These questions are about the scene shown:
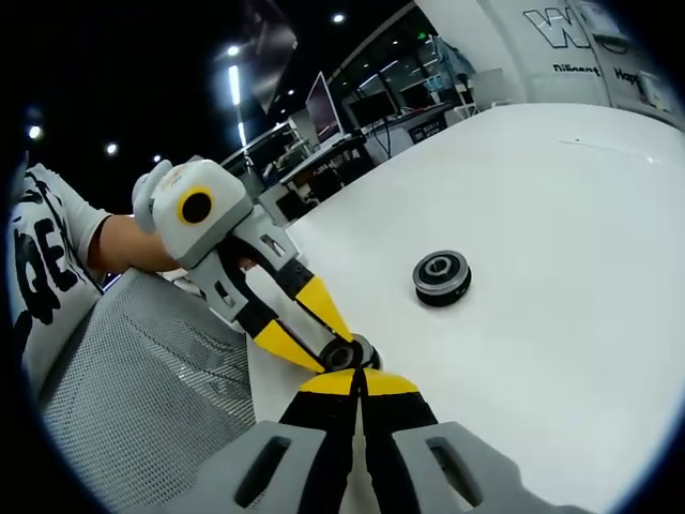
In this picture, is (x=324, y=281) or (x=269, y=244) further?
(x=324, y=281)

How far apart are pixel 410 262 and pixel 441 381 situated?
0.391ft

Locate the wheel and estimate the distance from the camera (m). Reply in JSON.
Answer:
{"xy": [348, 354], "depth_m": 0.135}

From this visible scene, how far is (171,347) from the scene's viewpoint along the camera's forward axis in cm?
16.4

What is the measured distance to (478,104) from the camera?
1.552 metres

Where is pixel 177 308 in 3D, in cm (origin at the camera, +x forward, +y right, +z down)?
(21.2, -21.4, 5.6)

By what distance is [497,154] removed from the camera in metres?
0.297

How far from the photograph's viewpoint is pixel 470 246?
179 millimetres

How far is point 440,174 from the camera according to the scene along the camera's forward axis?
339 millimetres

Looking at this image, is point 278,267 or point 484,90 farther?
point 484,90

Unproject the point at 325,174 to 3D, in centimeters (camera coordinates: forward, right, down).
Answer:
(334.6, -41.6, -139.0)

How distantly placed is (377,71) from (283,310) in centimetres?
441.8

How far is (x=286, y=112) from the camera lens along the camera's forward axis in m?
4.305

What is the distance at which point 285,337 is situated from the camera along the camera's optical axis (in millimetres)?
132

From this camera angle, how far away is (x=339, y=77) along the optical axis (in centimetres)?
348.5

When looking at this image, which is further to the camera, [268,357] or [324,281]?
[324,281]

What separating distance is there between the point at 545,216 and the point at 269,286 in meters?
0.363

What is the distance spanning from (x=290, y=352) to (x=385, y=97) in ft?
9.592
